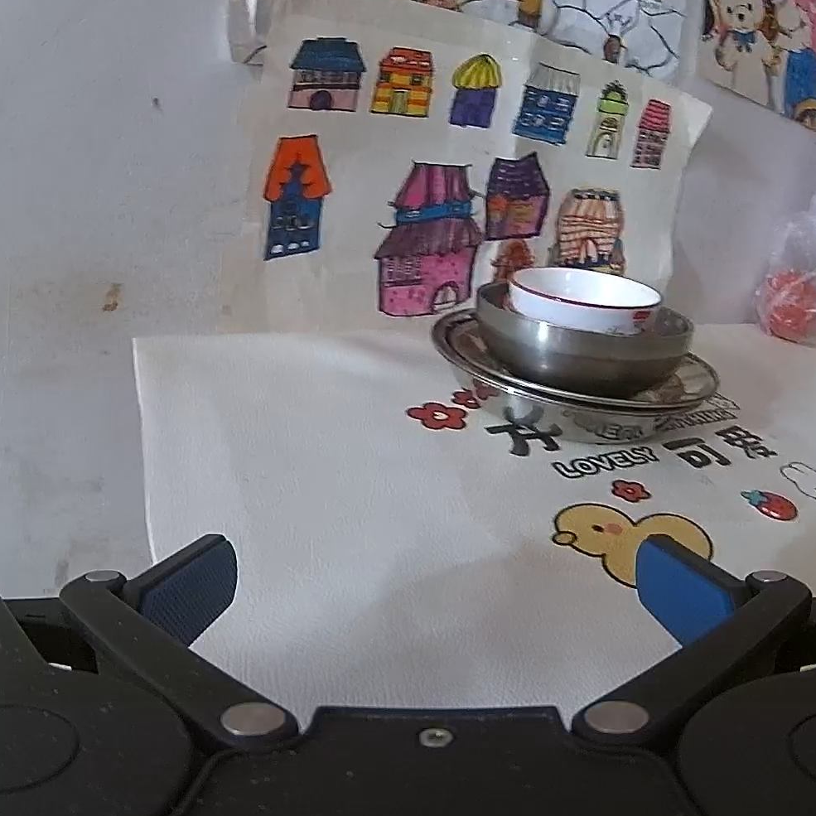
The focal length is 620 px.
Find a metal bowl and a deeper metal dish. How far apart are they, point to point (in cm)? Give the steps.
Metal bowl: at (574, 360), depth ≈ 30.6 cm
Deeper metal dish: at (542, 412), depth ≈ 30.9 cm
Gap across the image ≈ 3.1 cm
Depth gap = 30.9 − 30.6 = 0.3 cm
Straight-line distance = √(gap across the image² + depth gap²) = √(3.1² + 0.3²) = 3.1 cm
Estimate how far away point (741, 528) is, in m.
0.258
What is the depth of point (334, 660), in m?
0.171
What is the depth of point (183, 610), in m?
0.102
